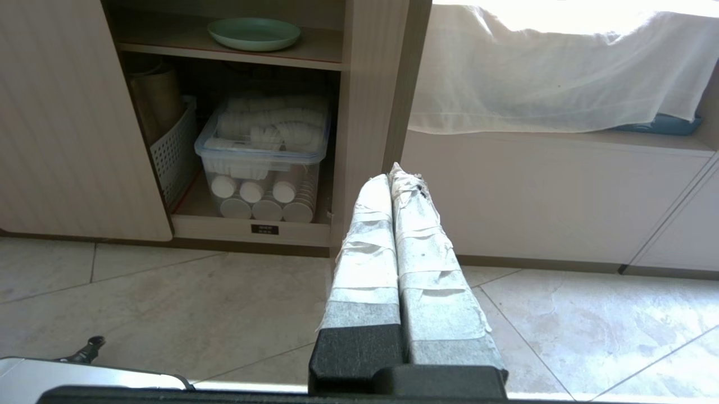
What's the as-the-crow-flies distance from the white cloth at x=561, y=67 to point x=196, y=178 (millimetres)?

approximately 983 millimetres

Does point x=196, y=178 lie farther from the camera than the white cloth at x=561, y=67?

yes

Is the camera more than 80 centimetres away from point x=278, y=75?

yes

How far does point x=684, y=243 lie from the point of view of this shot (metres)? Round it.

approximately 1.01 metres

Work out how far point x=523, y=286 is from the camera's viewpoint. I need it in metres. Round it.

approximately 1.00 metres

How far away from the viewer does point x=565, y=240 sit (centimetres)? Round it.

approximately 98 centimetres

